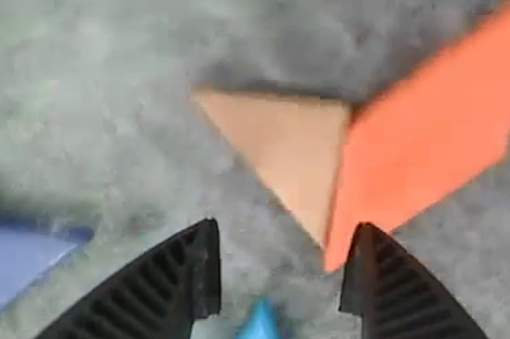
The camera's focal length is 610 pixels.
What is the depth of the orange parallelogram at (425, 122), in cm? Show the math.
Actual size ≈ 2.8 cm
Opposite edges: (397, 83), (468, 180)
Size in pixels = √((468 - 397)² + (180 - 83)²) = 120 px
Distance from the camera = focal length × actual size / size in pixels = 610 × 2.8 / 120 = 14.2 cm
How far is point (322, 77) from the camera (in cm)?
14.0
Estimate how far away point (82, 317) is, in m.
0.10
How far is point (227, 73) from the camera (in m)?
0.14
